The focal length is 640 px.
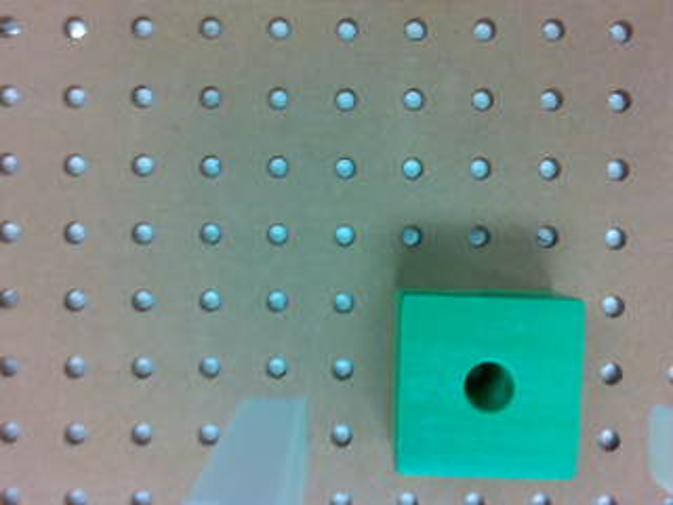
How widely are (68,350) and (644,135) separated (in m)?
0.229

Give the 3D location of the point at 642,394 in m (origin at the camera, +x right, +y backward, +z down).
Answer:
(0.114, -0.244, 0.054)

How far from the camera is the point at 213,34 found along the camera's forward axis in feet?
0.791

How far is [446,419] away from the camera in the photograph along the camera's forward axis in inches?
8.37

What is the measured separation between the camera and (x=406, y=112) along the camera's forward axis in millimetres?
240

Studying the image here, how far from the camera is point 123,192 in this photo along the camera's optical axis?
0.794 ft

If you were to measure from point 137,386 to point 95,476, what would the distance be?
0.124 ft

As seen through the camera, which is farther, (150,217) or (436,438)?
(150,217)

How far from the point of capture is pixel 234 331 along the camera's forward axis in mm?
244

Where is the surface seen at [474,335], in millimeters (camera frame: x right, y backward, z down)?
(45, -212, 28)

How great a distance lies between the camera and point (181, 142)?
0.241 meters

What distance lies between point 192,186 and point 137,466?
0.108 metres

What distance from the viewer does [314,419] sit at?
0.803ft

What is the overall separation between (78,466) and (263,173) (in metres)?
0.131

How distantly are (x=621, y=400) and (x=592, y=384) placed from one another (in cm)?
1.3

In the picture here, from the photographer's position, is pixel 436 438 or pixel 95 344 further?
pixel 95 344

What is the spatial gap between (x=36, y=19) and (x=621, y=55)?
0.216 meters

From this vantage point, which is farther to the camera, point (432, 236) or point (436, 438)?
point (432, 236)

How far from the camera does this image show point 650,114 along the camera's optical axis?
0.240 metres

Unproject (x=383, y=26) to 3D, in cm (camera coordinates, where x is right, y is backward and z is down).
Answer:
(1.7, -23.9, -8.3)

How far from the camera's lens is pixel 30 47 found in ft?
0.789
